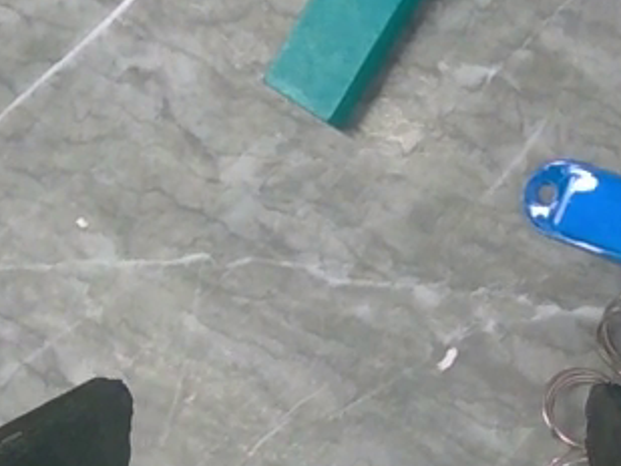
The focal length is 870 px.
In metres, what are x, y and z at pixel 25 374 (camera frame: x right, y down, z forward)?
(-0.096, 0.048, 0.302)

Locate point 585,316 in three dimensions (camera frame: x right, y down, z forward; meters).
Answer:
(0.079, 0.024, 0.243)

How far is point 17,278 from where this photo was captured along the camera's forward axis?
305 millimetres

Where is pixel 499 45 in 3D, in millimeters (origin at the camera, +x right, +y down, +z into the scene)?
(56, -55, 256)

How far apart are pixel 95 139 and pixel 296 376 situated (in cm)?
10.4

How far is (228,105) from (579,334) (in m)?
0.130

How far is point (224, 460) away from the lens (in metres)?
0.276

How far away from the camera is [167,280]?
286 mm

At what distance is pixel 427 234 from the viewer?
260 mm

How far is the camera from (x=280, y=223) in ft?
0.902

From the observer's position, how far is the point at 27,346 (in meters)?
0.302

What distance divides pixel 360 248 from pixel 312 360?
3.8 centimetres

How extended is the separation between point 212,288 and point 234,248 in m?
0.015

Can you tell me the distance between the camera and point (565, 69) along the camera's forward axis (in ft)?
0.818

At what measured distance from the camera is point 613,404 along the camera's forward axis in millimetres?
128

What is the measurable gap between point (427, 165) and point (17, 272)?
0.145 metres

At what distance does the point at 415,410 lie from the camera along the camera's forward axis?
0.844 feet

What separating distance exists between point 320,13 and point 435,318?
0.096m
